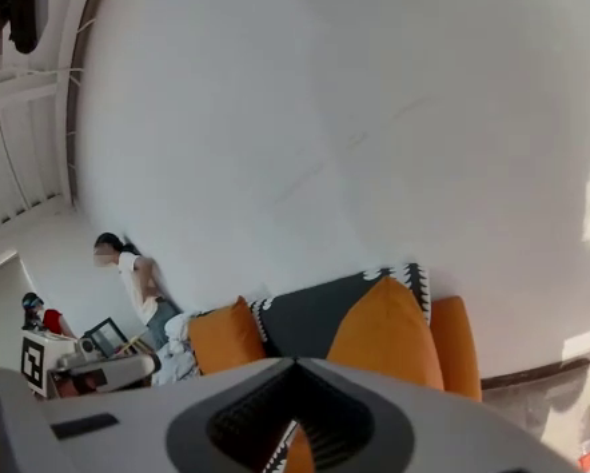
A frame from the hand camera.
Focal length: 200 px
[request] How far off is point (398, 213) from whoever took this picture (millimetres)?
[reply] 414 mm
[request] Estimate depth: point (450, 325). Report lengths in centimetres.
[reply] 33.7 cm
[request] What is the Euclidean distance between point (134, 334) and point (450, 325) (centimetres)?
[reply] 277.4 cm
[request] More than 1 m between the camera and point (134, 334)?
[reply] yes
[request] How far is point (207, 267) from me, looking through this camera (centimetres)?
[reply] 85.7 cm
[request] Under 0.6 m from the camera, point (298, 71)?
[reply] yes
